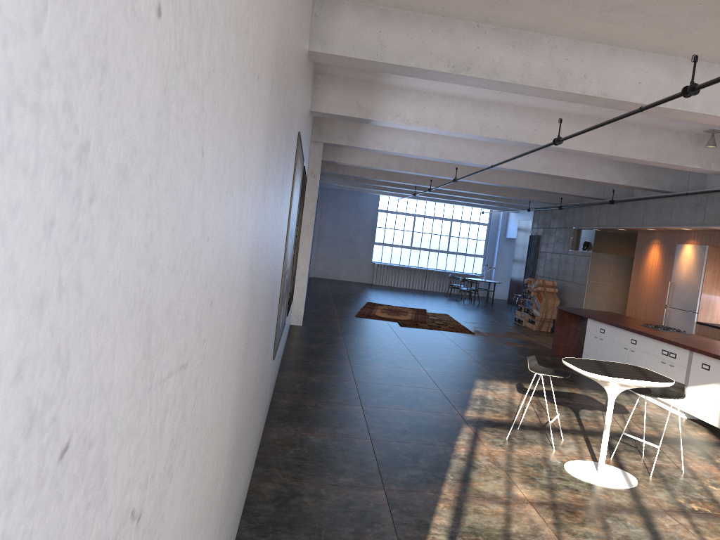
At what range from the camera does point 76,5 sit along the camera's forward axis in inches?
23.2

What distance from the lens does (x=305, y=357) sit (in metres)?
8.96

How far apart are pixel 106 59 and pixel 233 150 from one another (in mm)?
1045

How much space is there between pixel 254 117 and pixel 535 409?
6.25 metres

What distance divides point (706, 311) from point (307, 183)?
7.71 m

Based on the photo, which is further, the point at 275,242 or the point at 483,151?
the point at 483,151

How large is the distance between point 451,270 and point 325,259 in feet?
16.9

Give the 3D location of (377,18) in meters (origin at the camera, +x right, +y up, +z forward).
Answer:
(-0.09, 2.47, 5.80)

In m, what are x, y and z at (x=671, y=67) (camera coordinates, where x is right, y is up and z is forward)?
(2.83, 2.15, 6.17)

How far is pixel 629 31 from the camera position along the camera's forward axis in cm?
567

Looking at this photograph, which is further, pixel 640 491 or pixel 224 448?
pixel 640 491

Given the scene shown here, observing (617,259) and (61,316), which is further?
(617,259)

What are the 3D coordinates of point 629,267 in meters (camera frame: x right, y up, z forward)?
(5.85, 0.39, 14.99)

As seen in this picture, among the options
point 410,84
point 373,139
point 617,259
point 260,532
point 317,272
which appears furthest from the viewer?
point 317,272

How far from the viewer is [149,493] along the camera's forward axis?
3.79 feet

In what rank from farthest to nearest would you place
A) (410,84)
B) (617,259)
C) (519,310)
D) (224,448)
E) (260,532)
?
1. (519,310)
2. (617,259)
3. (410,84)
4. (260,532)
5. (224,448)

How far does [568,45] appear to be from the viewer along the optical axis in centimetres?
603

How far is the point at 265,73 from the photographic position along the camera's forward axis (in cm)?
231

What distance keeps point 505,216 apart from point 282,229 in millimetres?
21119

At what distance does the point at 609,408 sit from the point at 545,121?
196 inches

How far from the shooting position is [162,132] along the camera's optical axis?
951mm

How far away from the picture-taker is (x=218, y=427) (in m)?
2.12

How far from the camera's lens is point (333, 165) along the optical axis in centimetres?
1723
